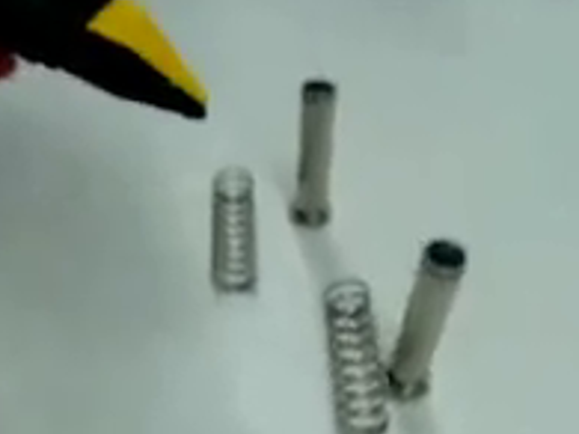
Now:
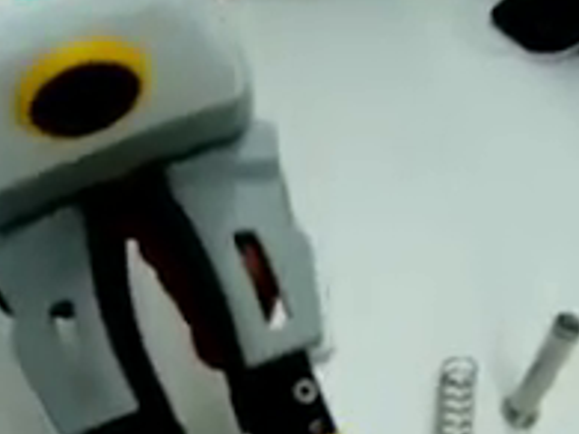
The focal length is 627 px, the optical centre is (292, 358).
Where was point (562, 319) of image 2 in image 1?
[311, 85]
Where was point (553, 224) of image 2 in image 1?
[332, 58]
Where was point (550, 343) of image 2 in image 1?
[307, 115]
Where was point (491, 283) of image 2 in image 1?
[267, 115]
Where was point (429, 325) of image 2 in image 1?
[203, 160]
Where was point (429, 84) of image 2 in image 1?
out of view
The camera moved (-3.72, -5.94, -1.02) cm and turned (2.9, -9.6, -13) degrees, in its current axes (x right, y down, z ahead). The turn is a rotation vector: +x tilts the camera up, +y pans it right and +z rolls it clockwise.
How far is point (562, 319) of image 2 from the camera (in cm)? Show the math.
In image 1: (311, 85)
Lens distortion: too large to triangulate
Depth by eye: about 20.5 cm
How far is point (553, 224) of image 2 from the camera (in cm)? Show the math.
In image 1: (332, 58)
Lens distortion: too large to triangulate
Depth by eye: about 32.4 cm
